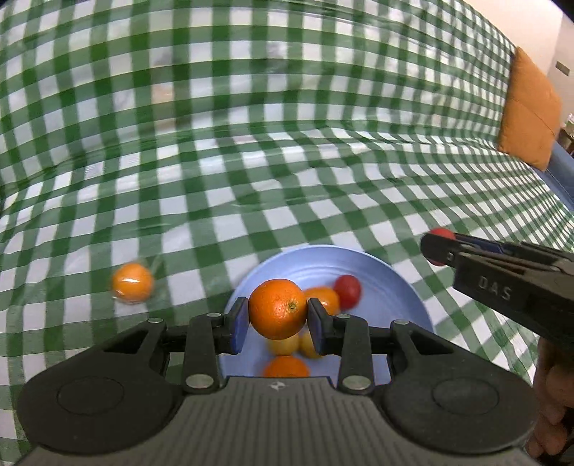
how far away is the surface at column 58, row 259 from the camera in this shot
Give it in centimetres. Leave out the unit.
22.7
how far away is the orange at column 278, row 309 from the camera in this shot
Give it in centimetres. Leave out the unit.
13.3
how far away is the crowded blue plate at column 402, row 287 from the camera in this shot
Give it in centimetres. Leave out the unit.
25.2
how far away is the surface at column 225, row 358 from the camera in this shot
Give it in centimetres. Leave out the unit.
18.8
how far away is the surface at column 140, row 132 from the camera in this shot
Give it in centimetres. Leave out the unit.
35.1
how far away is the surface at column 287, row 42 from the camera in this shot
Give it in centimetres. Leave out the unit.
34.7
